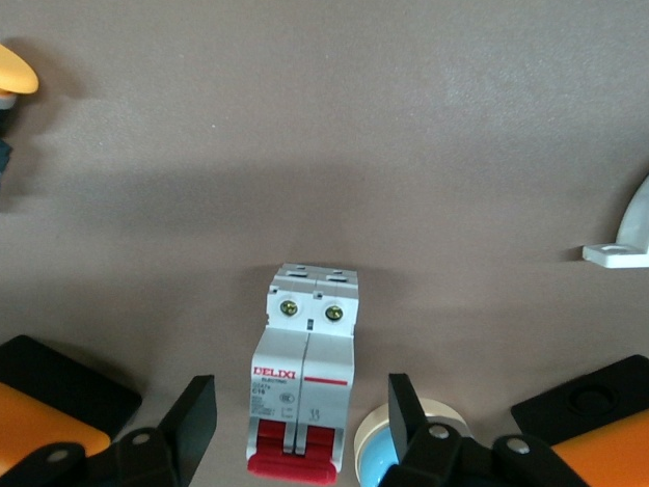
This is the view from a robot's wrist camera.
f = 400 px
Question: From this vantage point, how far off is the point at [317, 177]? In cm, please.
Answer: About 18.5 cm.

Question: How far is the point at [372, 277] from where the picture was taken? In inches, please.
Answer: About 7.7 in.

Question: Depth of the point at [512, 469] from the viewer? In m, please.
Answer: About 0.094 m.

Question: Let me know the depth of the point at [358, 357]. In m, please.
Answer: About 0.206 m.

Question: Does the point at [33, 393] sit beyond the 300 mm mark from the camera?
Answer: No.

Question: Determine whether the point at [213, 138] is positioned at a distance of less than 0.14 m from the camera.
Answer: No.

